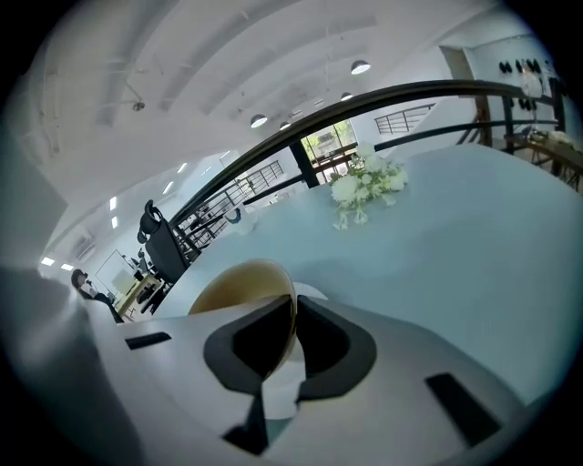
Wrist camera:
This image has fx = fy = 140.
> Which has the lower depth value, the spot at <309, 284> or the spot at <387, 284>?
Looks like the spot at <387, 284>.
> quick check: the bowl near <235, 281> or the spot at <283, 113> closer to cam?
the bowl near <235, 281>
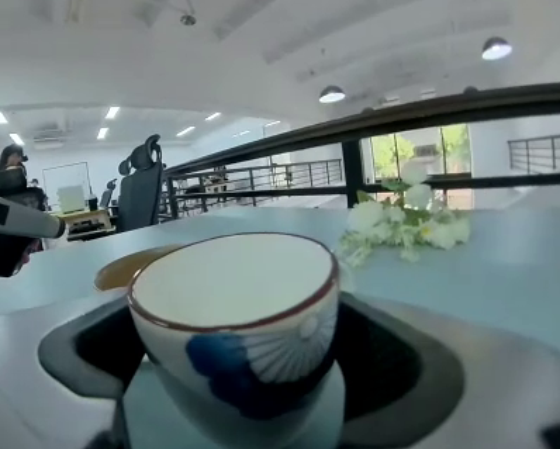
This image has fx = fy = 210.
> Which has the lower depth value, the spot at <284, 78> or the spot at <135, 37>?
Looks like the spot at <135, 37>.
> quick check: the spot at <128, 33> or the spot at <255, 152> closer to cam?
the spot at <255, 152>
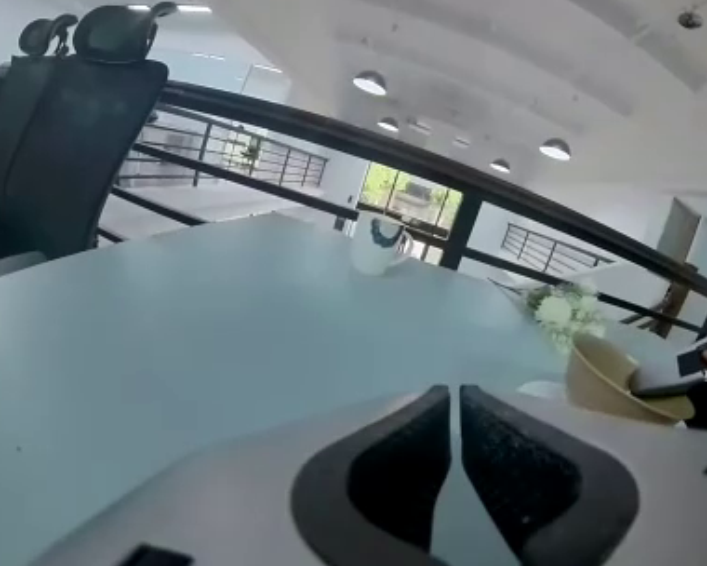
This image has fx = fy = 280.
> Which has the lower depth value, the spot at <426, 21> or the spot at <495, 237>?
Looks like the spot at <426, 21>.
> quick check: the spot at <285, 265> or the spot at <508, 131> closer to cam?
the spot at <285, 265>
